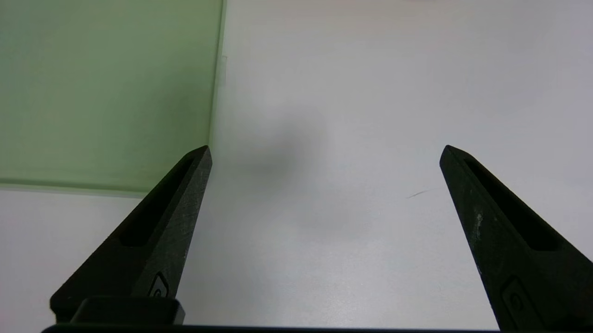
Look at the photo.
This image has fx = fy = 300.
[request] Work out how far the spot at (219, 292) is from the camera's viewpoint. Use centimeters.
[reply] 26.1 centimeters
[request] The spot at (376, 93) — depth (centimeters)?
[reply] 29.9 centimeters
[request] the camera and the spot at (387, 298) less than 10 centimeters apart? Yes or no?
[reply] no
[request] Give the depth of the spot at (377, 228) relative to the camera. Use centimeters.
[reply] 28.1 centimeters
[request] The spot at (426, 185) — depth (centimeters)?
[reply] 29.1 centimeters
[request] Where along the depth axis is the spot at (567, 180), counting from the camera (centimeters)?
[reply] 30.5 centimeters
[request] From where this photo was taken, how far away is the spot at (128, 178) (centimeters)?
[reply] 26.6 centimeters
